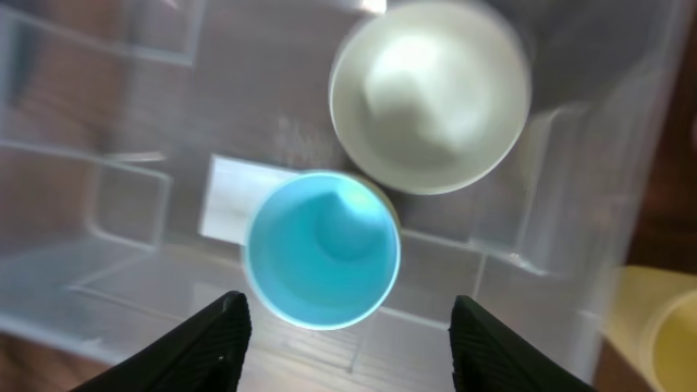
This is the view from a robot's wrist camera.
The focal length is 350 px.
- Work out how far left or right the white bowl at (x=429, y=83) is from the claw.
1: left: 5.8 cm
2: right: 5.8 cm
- 2
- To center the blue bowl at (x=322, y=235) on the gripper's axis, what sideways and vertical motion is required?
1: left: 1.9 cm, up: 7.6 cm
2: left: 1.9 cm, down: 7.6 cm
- 2
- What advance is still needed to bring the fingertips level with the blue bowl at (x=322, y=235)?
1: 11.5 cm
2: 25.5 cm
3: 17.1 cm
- 3
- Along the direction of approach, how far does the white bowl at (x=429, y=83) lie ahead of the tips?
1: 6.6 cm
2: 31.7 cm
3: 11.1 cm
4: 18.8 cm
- 4
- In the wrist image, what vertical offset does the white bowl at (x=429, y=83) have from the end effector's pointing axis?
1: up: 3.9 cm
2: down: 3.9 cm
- 1
